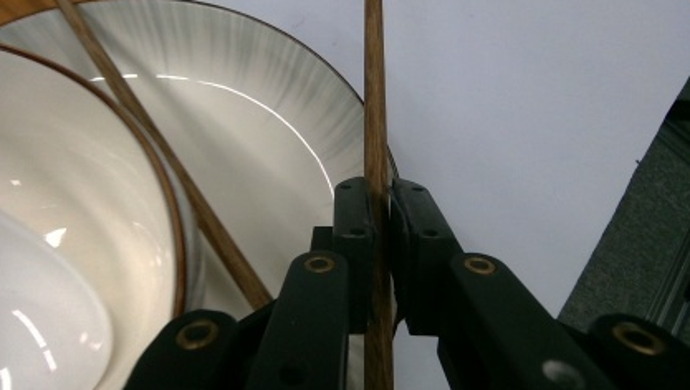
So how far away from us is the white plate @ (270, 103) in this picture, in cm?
14.7
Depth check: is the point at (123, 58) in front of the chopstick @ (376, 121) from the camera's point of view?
no
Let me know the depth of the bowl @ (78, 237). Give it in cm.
12.1
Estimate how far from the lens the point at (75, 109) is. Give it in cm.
9.2
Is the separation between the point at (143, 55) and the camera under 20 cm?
yes
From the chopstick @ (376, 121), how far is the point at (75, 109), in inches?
3.3
